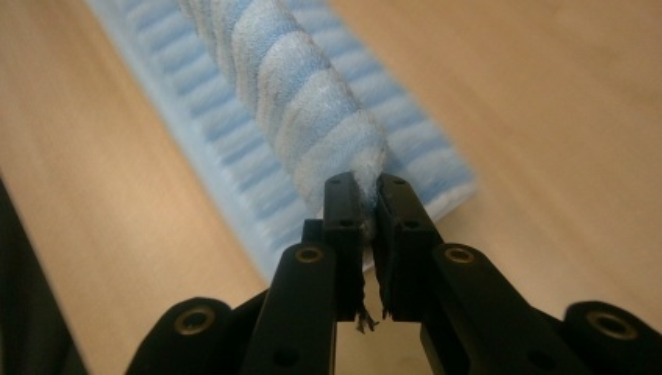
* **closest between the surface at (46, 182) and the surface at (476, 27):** The surface at (46, 182).
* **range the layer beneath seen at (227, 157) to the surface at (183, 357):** 14.8 cm.
